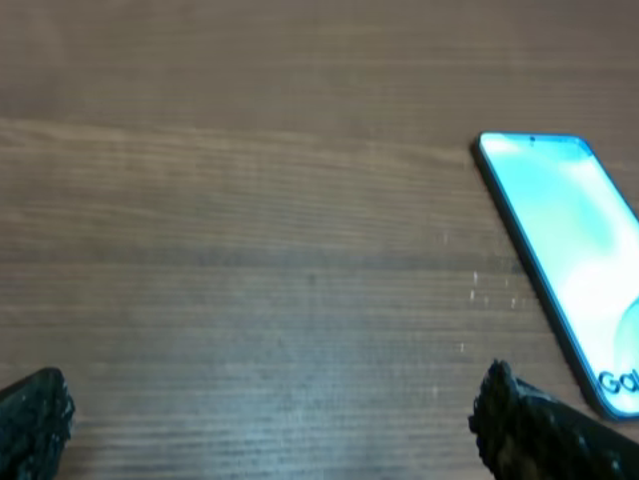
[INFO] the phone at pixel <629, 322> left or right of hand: right
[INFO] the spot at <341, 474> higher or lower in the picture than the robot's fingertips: lower
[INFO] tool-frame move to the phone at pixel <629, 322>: right by 15.7 cm; down by 4.5 cm; forward by 8.7 cm
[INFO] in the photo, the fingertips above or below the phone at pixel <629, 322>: below
